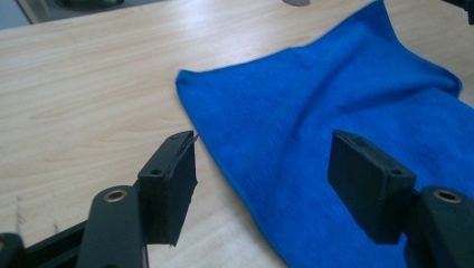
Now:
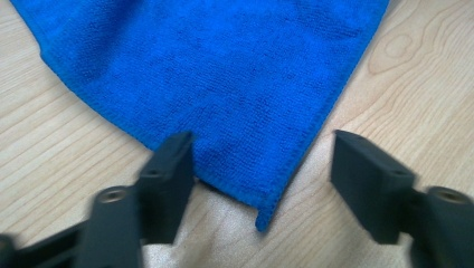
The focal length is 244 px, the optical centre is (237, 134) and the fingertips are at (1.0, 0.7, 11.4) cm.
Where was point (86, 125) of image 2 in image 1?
[259, 260]
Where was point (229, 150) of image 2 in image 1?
out of view
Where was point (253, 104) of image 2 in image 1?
out of view
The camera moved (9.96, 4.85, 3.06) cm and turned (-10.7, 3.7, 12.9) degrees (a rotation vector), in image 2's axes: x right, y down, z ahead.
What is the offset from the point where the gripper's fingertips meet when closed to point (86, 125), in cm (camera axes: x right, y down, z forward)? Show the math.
In image 1: (259, 260)
Lens distortion: small
Corrected for the turn = (259, 260) rotated by (10.7, -3.7, -12.9) degrees = (263, 201)
Disparity in x = 263 - 86 = 177 px
Pixels from centre = 263 - 237 = 26 px
Depth = (focal length · move right - pixels from centre · move ahead) / disparity = (244 · 9.96 - 26 · 3.06) / 177 = (2430.24 - 79.56) / 177 = 2350.68 / 177 = 13.3 cm
Right of the camera = (x - centre x) · depth / focal length = (86 - 237) · 13.3 / 244 = -8.2 cm
Down from the camera = (y - centre y) · depth / focal length = (125 - 134) · 13.3 / 244 = -0.5 cm
Offset = (right, down, depth) - fingertips = (-8.2, -0.5, 13.3) - (1.0, 0.7, 11.4) = (-9.2, -1.2, 1.9) cm
Between the fingers? no
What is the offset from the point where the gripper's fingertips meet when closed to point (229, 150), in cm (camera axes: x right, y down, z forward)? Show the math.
In image 1: out of view, so can't triangulate
Depth ≈ 10.1 cm
Right of the camera = (x - centre x) · depth / focal length = (229 - 237) · 10.1 / 244 = -0.3 cm
Down from the camera = (y - centre y) · depth / focal length = (150 - 134) · 10.1 / 244 = 0.7 cm
Offset = (right, down, depth) - fingertips = (-0.3, 0.7, 10.1) - (1.0, 0.7, 11.4) = (-1.3, 0.0, -1.3) cm
Between the fingers? yes
